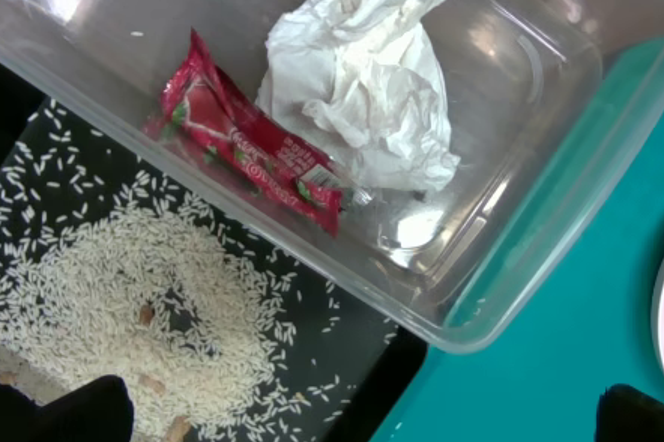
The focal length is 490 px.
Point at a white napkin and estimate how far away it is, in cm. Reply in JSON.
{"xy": [353, 84], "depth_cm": 25.2}
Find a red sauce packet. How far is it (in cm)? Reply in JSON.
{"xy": [206, 107], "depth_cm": 25.7}
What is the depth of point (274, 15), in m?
0.277
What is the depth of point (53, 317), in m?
0.286
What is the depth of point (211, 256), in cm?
28.9
